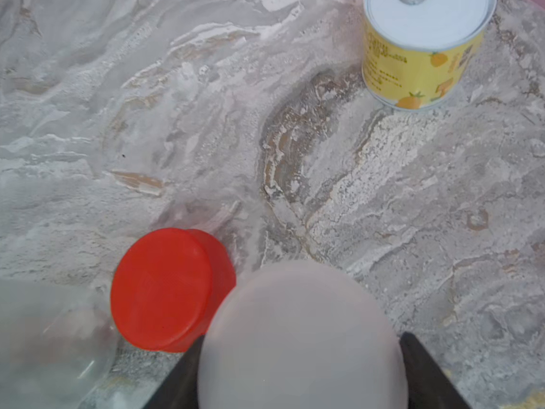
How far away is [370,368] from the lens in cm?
8.8

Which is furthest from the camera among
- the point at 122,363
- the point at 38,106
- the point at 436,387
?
the point at 38,106

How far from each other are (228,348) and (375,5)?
0.19 meters

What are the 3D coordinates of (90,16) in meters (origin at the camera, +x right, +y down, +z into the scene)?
(-0.182, -0.178, 0.326)

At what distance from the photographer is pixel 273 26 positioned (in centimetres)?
27.1

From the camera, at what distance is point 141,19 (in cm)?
30.9

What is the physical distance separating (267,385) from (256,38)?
10.10 inches

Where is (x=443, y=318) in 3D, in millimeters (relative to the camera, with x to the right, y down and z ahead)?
(101, 62, 188)

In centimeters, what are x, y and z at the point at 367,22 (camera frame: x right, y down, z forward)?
(5.8, -10.4, 18.3)

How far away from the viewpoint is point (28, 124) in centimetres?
30.5

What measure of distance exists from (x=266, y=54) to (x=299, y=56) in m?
0.03

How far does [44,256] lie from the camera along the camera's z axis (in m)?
0.27

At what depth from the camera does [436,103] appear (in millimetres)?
215

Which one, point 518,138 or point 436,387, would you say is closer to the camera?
point 436,387

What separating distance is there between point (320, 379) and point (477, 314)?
0.14 meters

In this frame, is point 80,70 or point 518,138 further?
point 80,70

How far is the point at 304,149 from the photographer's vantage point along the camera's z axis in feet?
0.77

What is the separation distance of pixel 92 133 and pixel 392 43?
0.822 feet

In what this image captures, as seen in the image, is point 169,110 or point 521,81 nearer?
point 521,81

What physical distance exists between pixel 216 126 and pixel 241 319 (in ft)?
0.62

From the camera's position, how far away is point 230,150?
250 millimetres

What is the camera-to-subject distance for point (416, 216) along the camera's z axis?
20.5cm

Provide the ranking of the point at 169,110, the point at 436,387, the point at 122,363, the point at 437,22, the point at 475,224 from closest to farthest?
the point at 436,387 < the point at 437,22 < the point at 475,224 < the point at 122,363 < the point at 169,110
